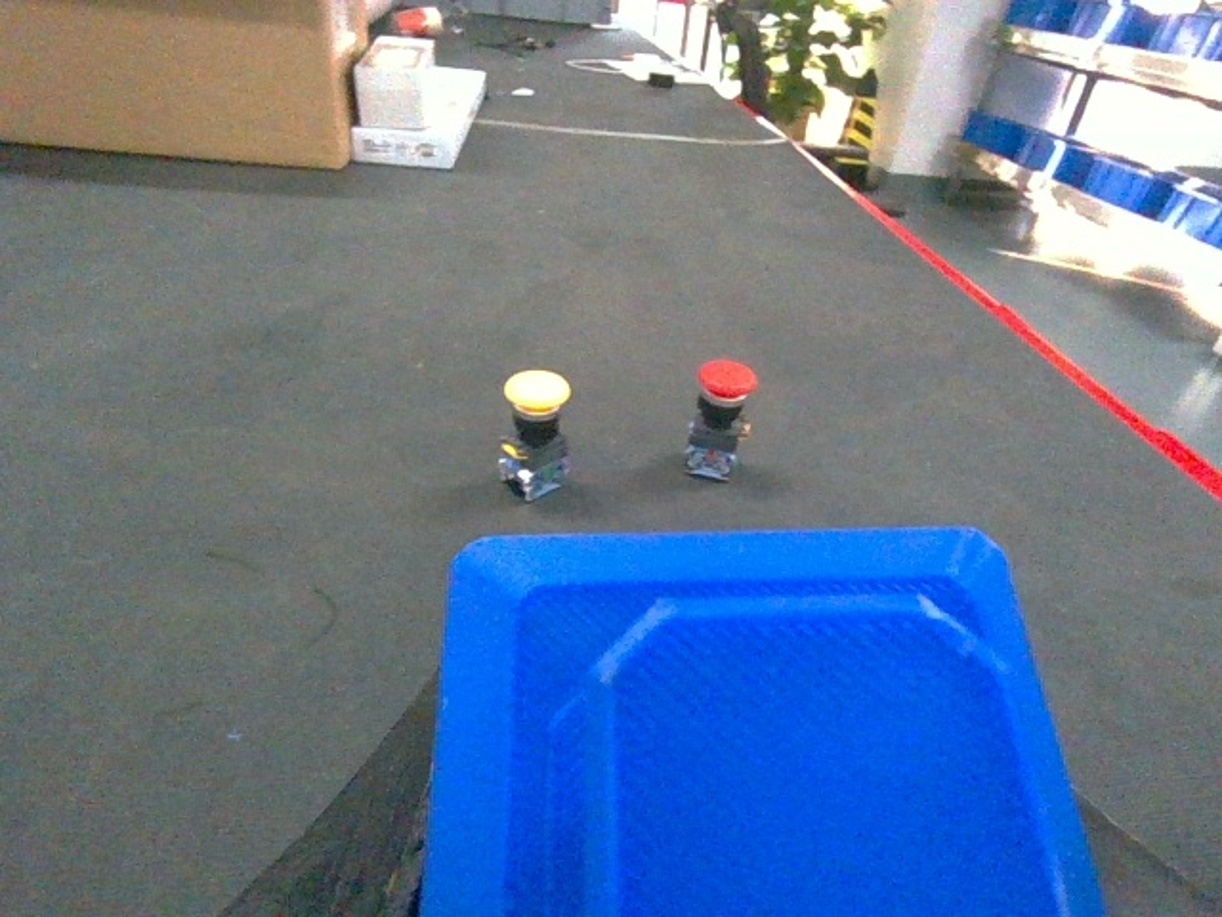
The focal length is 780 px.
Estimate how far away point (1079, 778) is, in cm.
38.1
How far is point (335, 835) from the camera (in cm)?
6.4
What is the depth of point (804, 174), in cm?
130.2
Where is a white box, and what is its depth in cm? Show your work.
Pixel: (392, 71)
Endpoints: (356, 82), (422, 82)
Apparent size = 422 - 356 = 66 px
True size ≈ 8.8 cm
Depth = focal length × true size / apparent size = 780 × 8.8 / 66 = 104.0 cm
